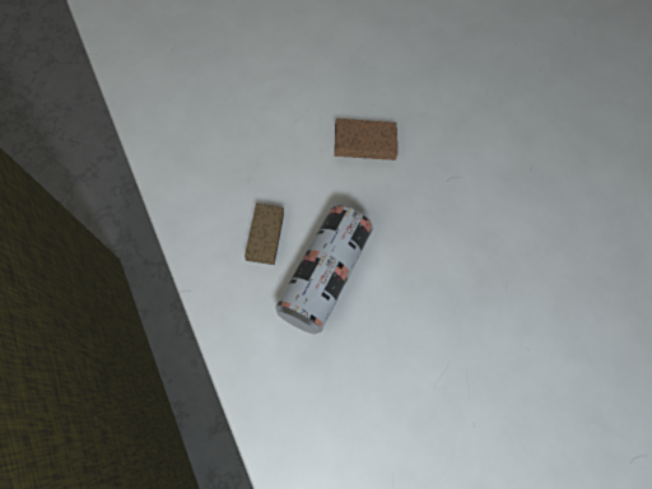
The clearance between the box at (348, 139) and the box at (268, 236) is 10.2 cm.
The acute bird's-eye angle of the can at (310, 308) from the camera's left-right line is 63 deg.
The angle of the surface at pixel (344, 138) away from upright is 90 deg.
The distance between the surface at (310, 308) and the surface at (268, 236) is 10.5 cm.
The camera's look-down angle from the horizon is 68 deg.
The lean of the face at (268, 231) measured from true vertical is 90 deg.
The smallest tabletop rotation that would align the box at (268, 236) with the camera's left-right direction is 82 deg.
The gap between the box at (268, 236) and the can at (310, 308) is 2.8 cm.
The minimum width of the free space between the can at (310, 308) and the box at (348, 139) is 8.6 cm.
